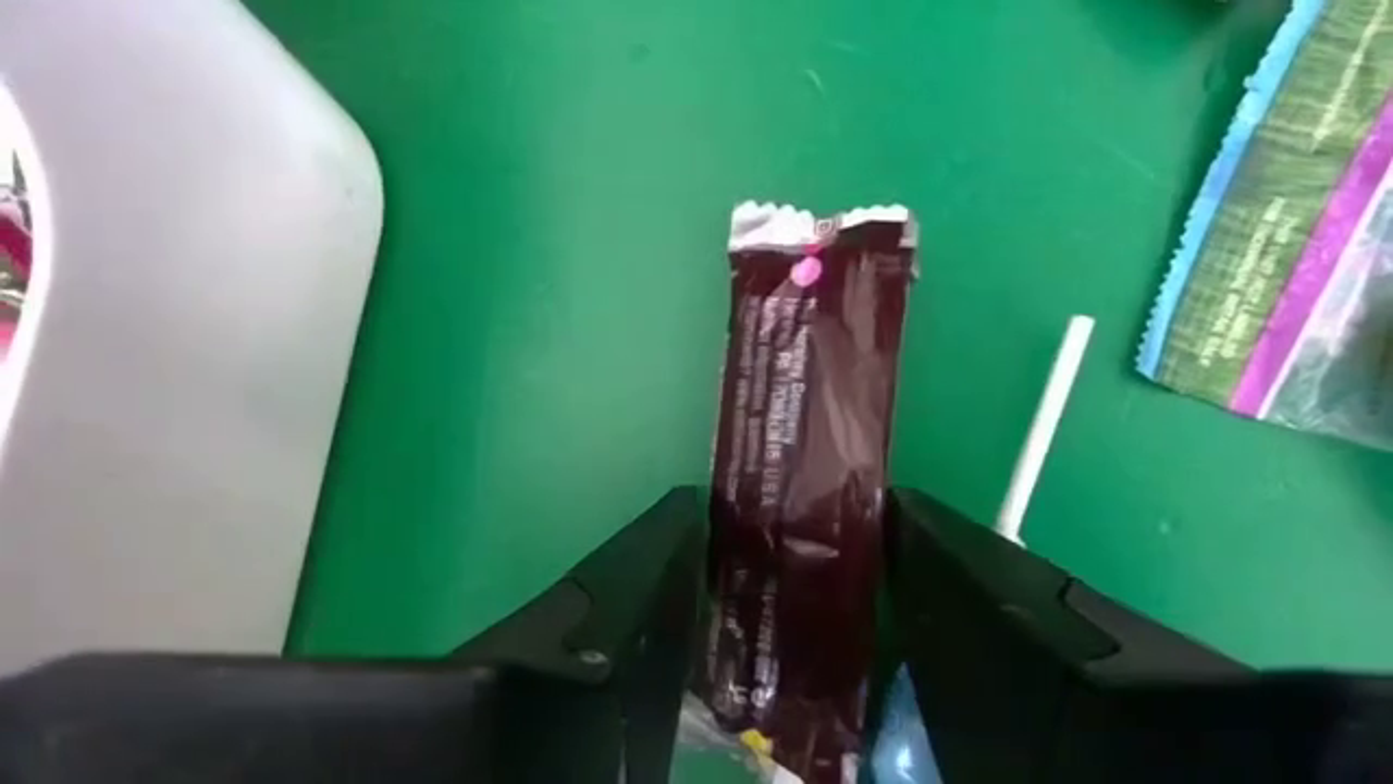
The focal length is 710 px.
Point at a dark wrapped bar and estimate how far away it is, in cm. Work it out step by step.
Position in the image: (806, 373)
Endpoints: (713, 484), (885, 497)
Span in the image = √((885 - 713)² + (497 - 484)²) = 172 px
Actual span ≈ 2.5 cm
Depth = focal length × actual span / span in the image = 710 × 2.5 / 172 = 10.3 cm
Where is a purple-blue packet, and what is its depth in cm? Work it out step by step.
Position in the image: (1287, 240)
Endpoints: (1264, 57), (1264, 421)
Span in the image = 421 - 57 = 364 px
Actual span ≈ 5.5 cm
Depth = focal length × actual span / span in the image = 710 × 5.5 / 364 = 10.7 cm
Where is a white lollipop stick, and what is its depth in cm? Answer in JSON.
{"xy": [1045, 414], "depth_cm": 10.8}
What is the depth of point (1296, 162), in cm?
10.5
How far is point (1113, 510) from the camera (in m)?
0.110
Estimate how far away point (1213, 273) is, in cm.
10.8
